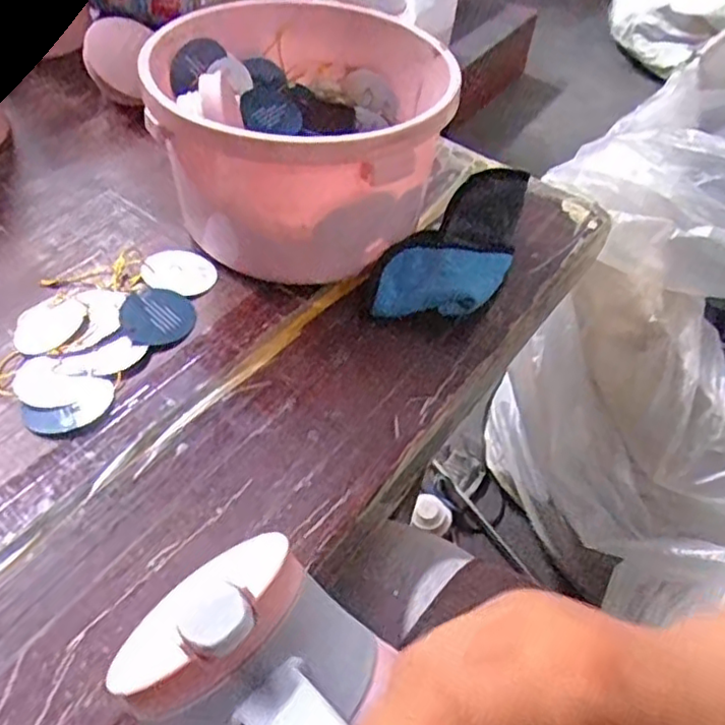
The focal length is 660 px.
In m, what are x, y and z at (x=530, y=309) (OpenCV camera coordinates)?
(0.131, -0.041, 0.516)

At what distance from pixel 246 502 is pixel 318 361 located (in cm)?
11.6

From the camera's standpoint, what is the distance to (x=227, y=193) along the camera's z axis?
0.449 meters

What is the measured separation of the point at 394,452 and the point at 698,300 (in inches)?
16.52

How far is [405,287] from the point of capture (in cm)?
48.7

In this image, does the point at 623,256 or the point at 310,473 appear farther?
the point at 623,256

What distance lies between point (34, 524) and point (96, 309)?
0.159 metres

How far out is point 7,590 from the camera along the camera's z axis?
342 millimetres

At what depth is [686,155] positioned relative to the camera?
62.9cm

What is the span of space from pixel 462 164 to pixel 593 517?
1.184 ft

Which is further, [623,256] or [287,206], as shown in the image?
[623,256]

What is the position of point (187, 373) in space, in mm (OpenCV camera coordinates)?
(-117, 7, 444)

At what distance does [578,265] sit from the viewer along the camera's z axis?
549 millimetres

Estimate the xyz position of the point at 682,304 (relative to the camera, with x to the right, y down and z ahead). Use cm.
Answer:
(32.1, -5.8, 65.8)

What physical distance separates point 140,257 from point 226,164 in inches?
4.78

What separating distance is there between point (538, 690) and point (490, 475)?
1060mm

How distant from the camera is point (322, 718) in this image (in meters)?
0.214

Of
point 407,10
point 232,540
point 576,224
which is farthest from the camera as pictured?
point 407,10

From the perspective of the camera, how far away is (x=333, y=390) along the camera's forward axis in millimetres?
440

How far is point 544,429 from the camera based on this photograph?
27.64 inches

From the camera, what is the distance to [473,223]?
1.706 feet

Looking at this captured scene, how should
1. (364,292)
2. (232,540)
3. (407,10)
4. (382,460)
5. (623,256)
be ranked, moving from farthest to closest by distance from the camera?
(407,10)
(623,256)
(364,292)
(382,460)
(232,540)

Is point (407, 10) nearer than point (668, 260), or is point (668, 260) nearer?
point (668, 260)
